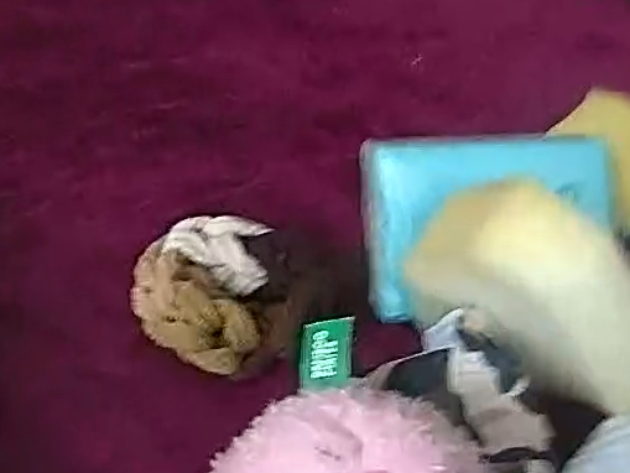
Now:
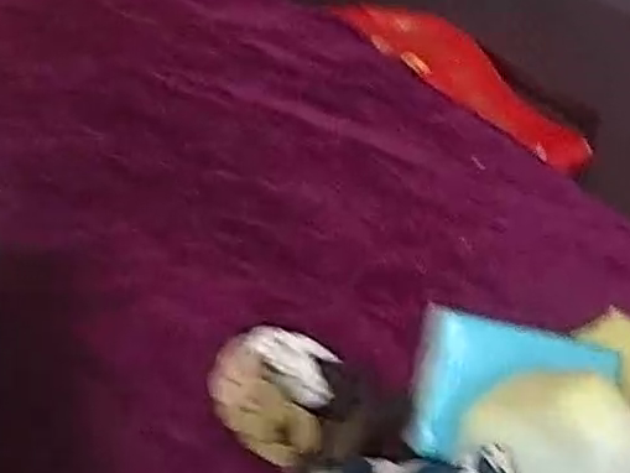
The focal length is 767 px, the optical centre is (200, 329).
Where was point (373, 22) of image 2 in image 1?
out of view
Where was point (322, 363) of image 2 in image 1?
[250, 241]
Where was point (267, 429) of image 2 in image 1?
[197, 335]
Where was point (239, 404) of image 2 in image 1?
[161, 315]
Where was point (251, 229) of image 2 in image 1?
[166, 115]
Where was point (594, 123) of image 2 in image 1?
out of view
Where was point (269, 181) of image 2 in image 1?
[181, 58]
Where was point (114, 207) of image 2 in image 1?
[17, 138]
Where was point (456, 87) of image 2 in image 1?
out of view
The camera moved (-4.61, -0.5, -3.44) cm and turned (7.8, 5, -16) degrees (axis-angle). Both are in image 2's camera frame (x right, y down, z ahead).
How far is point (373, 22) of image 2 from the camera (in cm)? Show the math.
Same point in image 1: out of view, so can't triangulate
Depth: about 84.5 cm
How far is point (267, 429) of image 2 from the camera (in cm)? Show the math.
Same point in image 1: (197, 335)
Lens distortion: small
Corrected for the turn = (197, 335) rotated by (-7.8, -5, 16) degrees = (114, 429)
Shift in x = 114 - 267 = -153 px
Pixels from centre = 114 - 200 = -86 px
Depth = (focal length * move right - pixels from centre * move ahead) / shift = (767 * (-4.61) - (-86) * (-3.44)) / (-153) = (-3535.87 - 295.84) / (-153) = -3831.71 / (-153) = 25.0 cm
